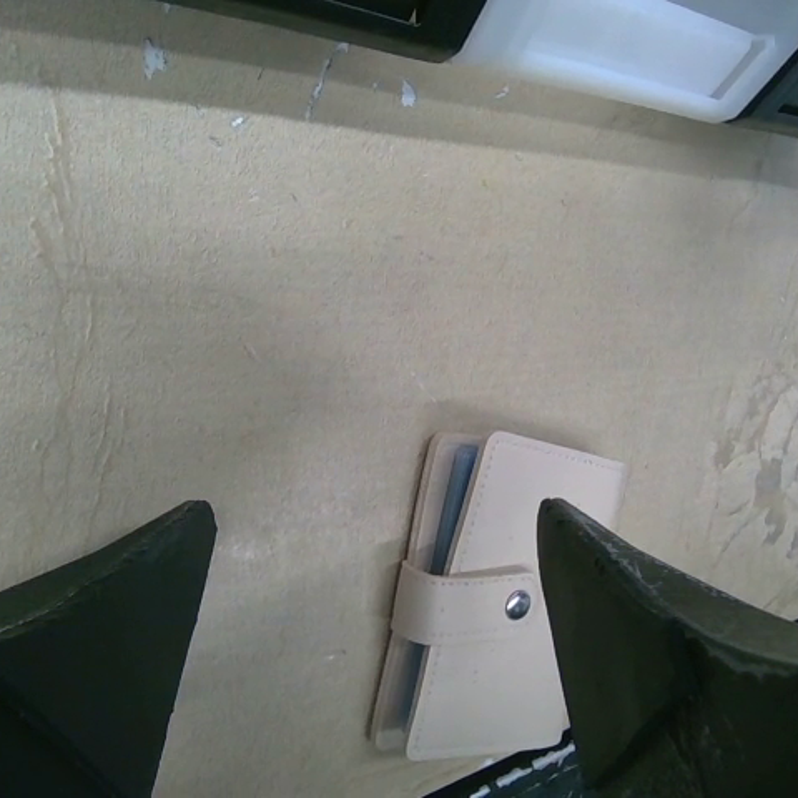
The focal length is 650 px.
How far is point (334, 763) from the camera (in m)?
0.202
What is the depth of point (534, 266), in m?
0.223
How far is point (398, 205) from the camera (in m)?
0.191
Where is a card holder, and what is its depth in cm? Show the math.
Position in the image: (469, 689)
Edges: (458, 756), (532, 439)
Apparent size = √((532 - 458)² + (756 - 439)²) = 326 px
Physical size ≈ 10.4 cm
Distance from the camera = focal length · physical size / apparent size = 650 · 10.4 / 326 = 20.7 cm
